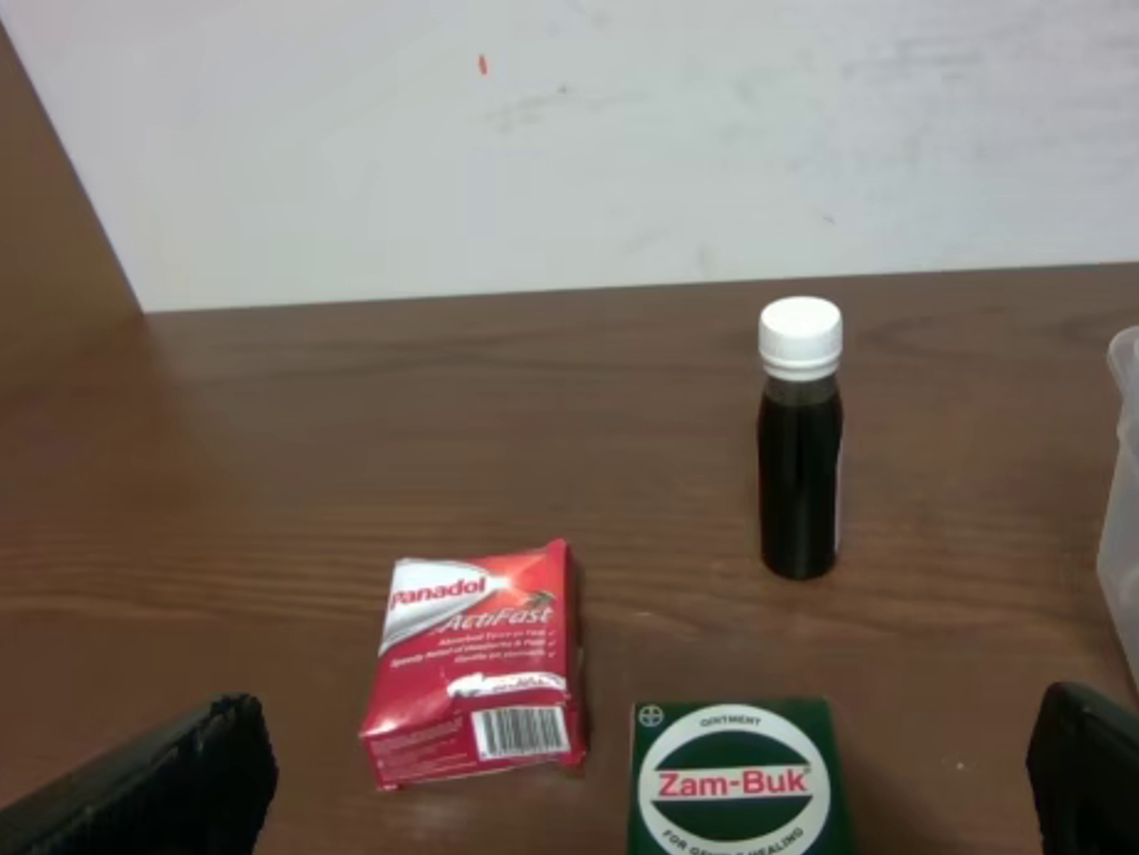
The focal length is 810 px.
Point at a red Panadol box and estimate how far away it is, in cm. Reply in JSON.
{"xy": [475, 661], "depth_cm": 27.3}
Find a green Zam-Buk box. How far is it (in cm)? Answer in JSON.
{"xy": [737, 791], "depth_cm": 23.4}
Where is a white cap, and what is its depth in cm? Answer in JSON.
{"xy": [801, 337], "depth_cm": 28.6}
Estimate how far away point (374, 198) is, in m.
0.614
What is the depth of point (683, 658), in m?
0.311
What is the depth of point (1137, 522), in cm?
26.7
